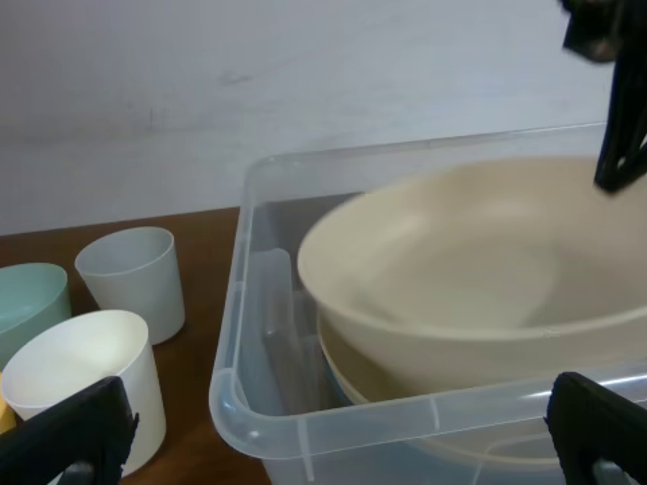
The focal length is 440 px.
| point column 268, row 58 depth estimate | 55.2cm. |
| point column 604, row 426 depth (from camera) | 7.4cm. |
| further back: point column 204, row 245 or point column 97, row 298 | Point column 204, row 245. |
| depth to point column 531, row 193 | 28.6cm. |
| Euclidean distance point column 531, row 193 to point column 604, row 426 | 24.0cm. |
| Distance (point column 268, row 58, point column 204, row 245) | 24.7cm. |
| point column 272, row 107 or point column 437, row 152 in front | Point column 437, row 152. |
